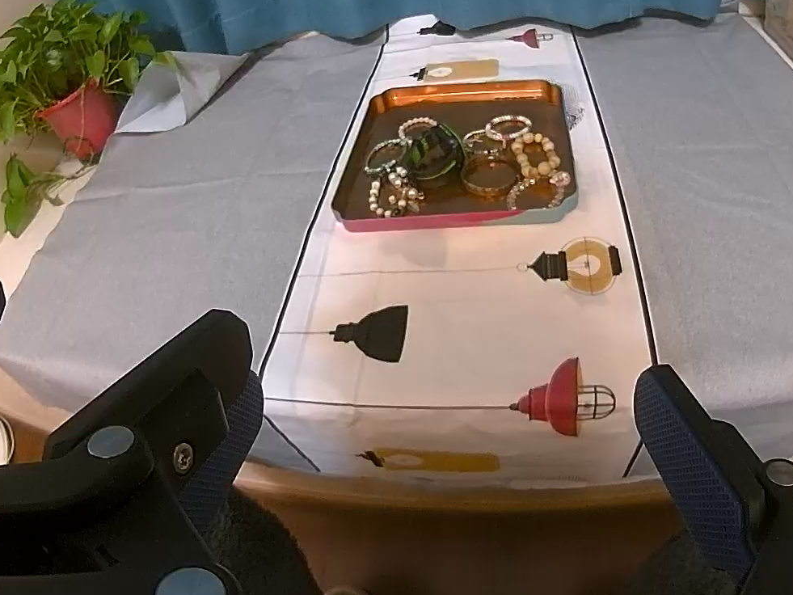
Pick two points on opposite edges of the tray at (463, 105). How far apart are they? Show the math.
True size ~ 25.8 cm
Opposite edges: (348, 160), (571, 149)
Size in the image = sqrt((571 - 348)**2 + (160 - 149)**2) = 223 px
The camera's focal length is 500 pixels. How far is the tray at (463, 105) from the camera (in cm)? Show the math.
Distance from the camera = focal length * true size / size in the image = 500 * 25.8 / 223 = 57.8 cm
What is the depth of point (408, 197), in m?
0.518
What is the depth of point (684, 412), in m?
0.091
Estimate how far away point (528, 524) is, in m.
0.710
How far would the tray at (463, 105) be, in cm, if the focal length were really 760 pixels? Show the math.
Distance from the camera = focal length * true size / size in the image = 760 * 25.8 / 223 = 87.9 cm
